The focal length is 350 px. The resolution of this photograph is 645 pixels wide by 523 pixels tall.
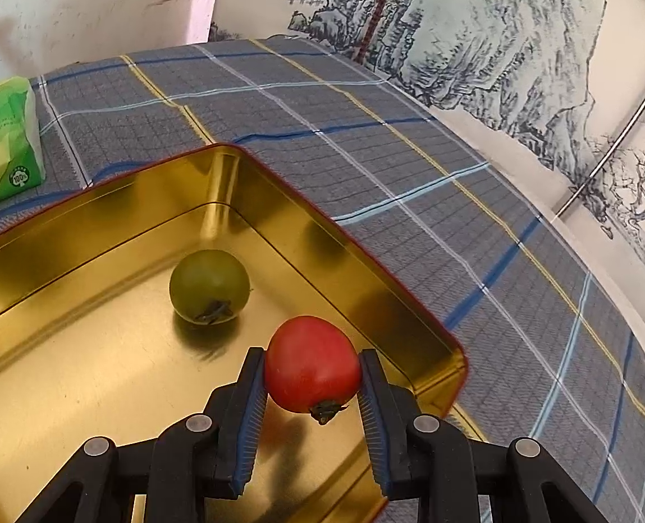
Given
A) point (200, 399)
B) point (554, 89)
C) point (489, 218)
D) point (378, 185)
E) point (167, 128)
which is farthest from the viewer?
point (554, 89)

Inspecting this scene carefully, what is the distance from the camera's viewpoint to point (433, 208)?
0.30 meters

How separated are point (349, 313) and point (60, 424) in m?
0.16

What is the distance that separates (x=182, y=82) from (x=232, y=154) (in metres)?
0.21

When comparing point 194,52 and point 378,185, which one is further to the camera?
point 194,52

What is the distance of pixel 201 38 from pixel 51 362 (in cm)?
101.6

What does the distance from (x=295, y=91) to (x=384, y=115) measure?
0.11 metres

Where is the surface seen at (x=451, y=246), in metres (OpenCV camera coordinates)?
(0.107, -0.013, 0.273)

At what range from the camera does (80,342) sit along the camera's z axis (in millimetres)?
134

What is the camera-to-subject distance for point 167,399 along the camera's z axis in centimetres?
13.5

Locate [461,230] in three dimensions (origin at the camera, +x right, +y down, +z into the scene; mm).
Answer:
(126, -28, 295)

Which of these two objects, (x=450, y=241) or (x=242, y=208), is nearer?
(x=242, y=208)

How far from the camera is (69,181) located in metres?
0.18

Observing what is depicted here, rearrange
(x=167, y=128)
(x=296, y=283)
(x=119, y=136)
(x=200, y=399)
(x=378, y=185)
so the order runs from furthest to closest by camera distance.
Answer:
(x=378, y=185), (x=167, y=128), (x=119, y=136), (x=296, y=283), (x=200, y=399)

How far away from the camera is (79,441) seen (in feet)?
0.35

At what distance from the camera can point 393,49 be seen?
0.56 metres

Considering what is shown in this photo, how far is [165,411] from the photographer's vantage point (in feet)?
0.43

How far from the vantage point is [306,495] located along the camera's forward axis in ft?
0.42

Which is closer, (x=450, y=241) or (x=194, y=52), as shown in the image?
(x=450, y=241)

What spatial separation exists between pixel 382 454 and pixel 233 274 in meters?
0.10

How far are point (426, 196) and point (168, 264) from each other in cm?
23.4

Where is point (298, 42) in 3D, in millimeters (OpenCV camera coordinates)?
(-38, -381, 515)

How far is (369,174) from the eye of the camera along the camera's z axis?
299mm
